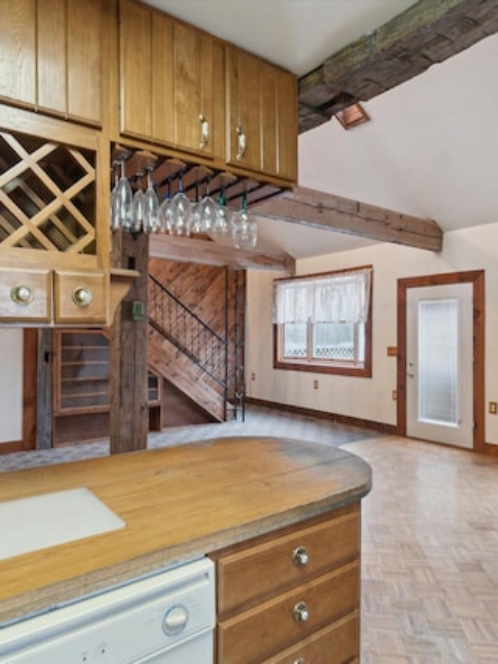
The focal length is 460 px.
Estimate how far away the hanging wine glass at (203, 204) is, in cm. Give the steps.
Opposite edges: (210, 175), (201, 233)
Real size: about 22.3 cm
Size in the image = sqrt((210 - 201)^2 + (233 - 175)^2) = 59 px
Distance from the camera = focal length * real size / size in the image = 460 * 22.3 / 59 = 173.9 cm
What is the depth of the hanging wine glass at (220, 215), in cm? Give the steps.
Opposite edges: (225, 191), (212, 239)
Real size: about 19.4 cm
Size in the image = sqrt((225 - 212)^2 + (239 - 191)^2) = 50 px
Distance from the camera = focal length * real size / size in the image = 460 * 19.4 / 50 = 178.5 cm
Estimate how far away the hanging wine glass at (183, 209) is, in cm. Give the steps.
Opposite edges: (182, 176), (187, 235)
Real size: about 22.2 cm
Size in the image = sqrt((187 - 182)^2 + (235 - 176)^2) = 59 px
Distance from the camera = focal length * real size / size in the image = 460 * 22.2 / 59 = 173.1 cm
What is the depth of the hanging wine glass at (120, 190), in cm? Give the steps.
Opposite edges: (122, 158), (121, 229)
Real size: about 24.7 cm
Size in the image = sqrt((122 - 121)^2 + (229 - 158)^2) = 71 px
Distance from the camera = focal length * real size / size in the image = 460 * 24.7 / 71 = 160.0 cm
